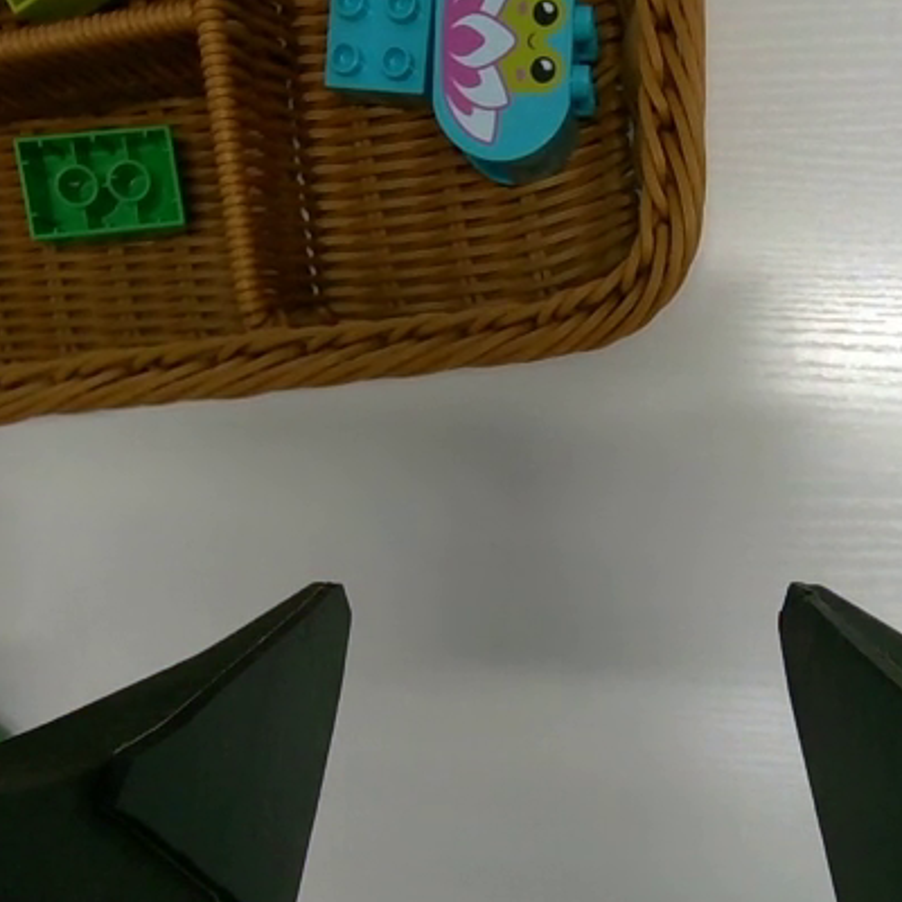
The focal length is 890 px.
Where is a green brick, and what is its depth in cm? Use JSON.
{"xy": [104, 181], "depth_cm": 28.9}
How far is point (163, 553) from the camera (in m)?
0.327
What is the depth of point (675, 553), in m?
0.297
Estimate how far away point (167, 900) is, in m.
0.083
